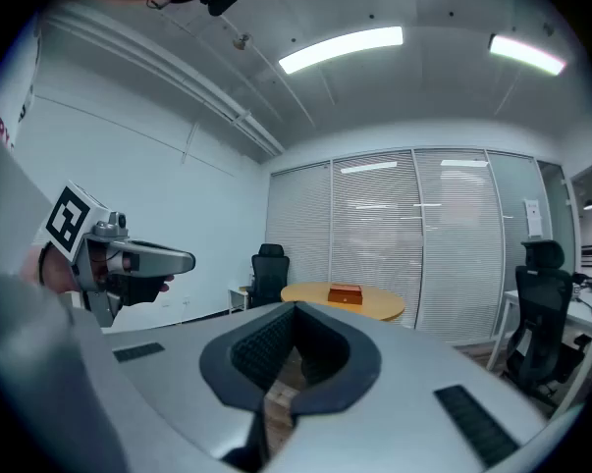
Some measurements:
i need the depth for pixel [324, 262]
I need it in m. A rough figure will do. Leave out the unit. 1.89
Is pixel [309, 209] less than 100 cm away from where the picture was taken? No.
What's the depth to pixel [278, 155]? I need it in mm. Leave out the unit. 2422
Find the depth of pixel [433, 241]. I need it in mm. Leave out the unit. 1260
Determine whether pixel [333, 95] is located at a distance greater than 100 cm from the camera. Yes.
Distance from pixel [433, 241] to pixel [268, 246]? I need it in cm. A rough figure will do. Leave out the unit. 203
